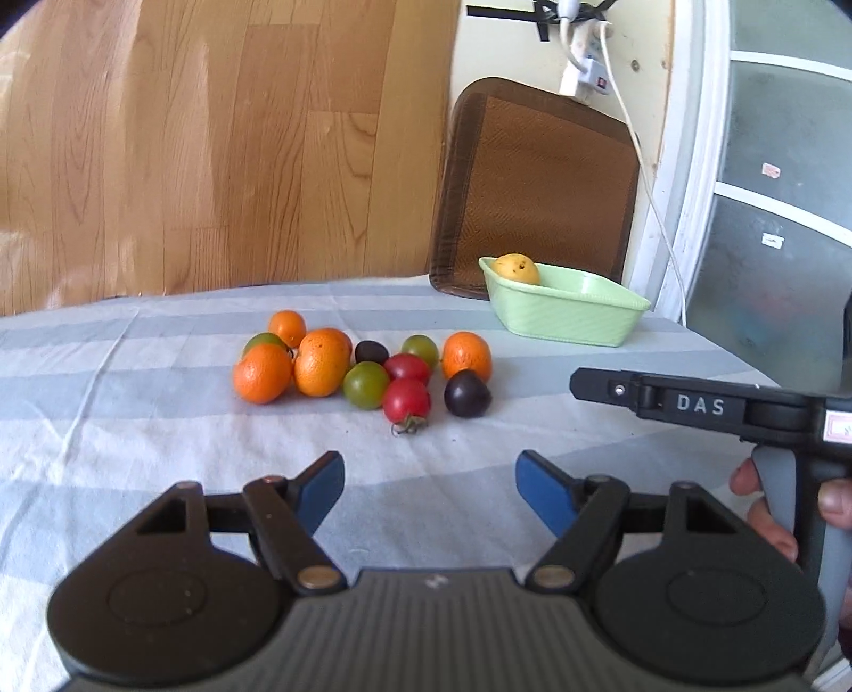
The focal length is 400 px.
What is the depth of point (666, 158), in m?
0.59
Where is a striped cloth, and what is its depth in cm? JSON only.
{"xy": [120, 402], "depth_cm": 19.9}
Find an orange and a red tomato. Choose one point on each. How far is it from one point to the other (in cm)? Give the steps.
Orange: pixel (466, 349), depth ≈ 26.1 cm
Red tomato: pixel (403, 366), depth ≈ 25.0 cm
Offset across the image ≈ 4.2 cm
Depth offset = 26.1 - 25.0 = 1.1 cm
Distance = sqrt(offset across the image^2 + depth offset^2) = sqrt(4.2^2 + 1.1^2) = 4.3 cm
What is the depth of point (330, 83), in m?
0.38
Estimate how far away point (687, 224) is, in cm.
59.1
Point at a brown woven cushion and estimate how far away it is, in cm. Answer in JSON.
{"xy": [539, 174], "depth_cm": 52.2}
